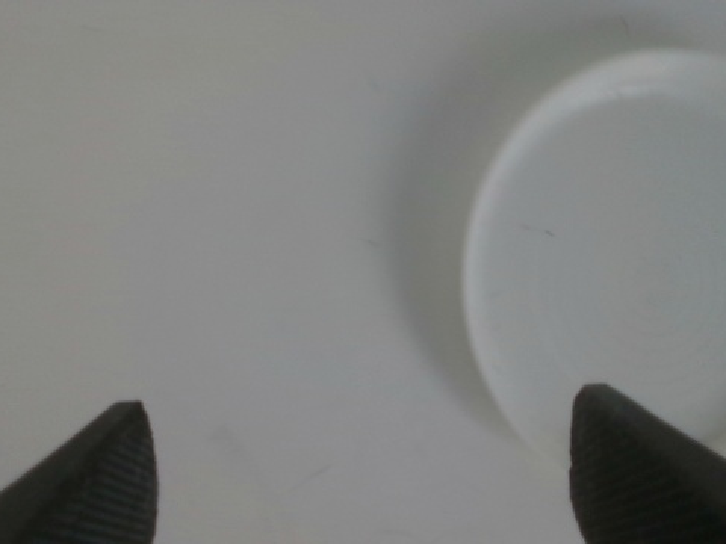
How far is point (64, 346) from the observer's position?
260 mm

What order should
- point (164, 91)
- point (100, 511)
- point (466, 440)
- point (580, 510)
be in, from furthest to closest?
point (466, 440)
point (164, 91)
point (580, 510)
point (100, 511)

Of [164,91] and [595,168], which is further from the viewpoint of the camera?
[595,168]

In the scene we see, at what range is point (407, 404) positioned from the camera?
11.12 inches

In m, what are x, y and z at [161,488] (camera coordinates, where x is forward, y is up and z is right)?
(0.266, -0.085, -0.079)

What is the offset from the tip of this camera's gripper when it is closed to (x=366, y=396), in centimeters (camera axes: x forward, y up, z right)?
(16.1, -2.2, -0.1)

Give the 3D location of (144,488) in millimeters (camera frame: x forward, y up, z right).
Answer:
(110, -35, -35)

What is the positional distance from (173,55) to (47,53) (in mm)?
46

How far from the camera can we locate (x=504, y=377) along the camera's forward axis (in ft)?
0.919

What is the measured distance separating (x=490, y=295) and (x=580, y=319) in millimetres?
40

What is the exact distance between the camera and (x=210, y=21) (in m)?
0.269

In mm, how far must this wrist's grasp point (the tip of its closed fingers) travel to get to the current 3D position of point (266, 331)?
160

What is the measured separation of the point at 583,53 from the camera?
0.296m

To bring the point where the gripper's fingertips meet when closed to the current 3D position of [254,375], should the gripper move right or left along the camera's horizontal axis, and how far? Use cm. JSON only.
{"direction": "left", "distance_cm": 4.5}

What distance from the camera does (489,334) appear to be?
28.1 centimetres

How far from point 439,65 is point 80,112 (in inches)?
5.64

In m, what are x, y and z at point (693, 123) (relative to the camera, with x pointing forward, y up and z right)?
(0.303, 0.065, 0.145)

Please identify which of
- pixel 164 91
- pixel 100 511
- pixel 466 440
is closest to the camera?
pixel 100 511

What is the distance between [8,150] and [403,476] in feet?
0.658

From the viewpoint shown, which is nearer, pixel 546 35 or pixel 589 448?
pixel 589 448

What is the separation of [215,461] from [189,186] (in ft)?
0.358

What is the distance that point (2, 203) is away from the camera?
257 millimetres

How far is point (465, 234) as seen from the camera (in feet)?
0.934

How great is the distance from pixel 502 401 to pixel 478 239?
67 mm

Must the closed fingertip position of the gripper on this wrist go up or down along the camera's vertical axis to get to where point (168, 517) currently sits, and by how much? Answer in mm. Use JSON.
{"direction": "down", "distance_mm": 67}

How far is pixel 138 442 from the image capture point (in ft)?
0.355
